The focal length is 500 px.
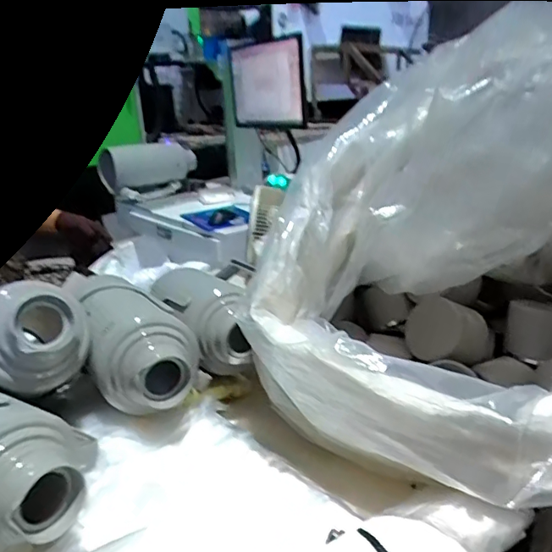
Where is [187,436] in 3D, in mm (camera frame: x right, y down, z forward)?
(-129, 233, 727)

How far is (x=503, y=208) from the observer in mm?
646

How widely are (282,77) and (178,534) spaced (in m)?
1.500

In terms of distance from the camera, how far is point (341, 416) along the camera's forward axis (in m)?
0.609

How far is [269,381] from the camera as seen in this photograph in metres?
0.694

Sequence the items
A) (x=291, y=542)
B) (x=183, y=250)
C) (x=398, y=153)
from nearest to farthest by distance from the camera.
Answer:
(x=291, y=542)
(x=398, y=153)
(x=183, y=250)

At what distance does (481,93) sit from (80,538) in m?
0.694

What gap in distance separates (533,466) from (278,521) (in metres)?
0.305

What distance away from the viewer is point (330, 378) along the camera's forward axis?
0.600 meters

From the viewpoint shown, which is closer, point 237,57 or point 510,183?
point 510,183

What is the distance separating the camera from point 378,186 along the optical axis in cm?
76.4

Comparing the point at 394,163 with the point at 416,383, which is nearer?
the point at 416,383

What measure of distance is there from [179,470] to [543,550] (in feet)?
1.854

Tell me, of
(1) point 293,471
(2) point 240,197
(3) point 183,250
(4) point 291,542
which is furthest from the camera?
(2) point 240,197

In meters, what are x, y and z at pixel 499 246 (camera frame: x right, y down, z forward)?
(0.311, -0.041, 0.697)

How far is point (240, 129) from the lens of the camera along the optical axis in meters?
2.066

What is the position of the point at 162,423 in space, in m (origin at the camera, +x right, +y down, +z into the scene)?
(-0.172, 0.224, 0.759)

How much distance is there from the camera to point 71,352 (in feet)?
2.334

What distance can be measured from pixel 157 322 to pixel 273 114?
129.1cm

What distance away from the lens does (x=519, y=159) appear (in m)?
0.571

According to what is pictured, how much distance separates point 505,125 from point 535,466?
1.248 feet

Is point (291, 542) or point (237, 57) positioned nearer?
point (291, 542)

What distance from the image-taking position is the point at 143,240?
82.70 inches
